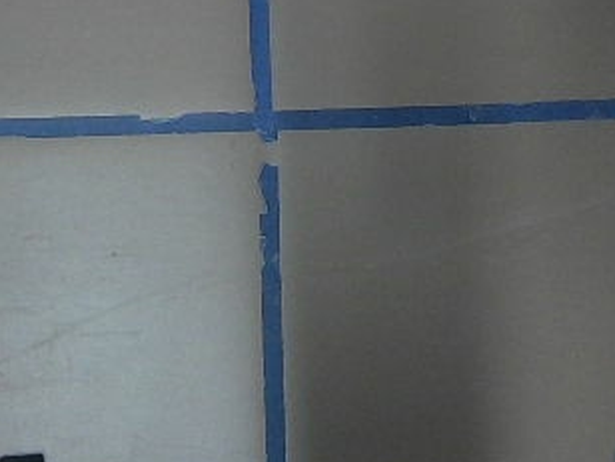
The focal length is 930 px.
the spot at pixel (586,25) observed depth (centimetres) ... 46.5
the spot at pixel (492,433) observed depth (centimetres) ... 48.7
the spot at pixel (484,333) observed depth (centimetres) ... 48.1
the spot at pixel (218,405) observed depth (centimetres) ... 48.0
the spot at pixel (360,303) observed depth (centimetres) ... 47.7
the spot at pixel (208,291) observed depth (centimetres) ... 47.3
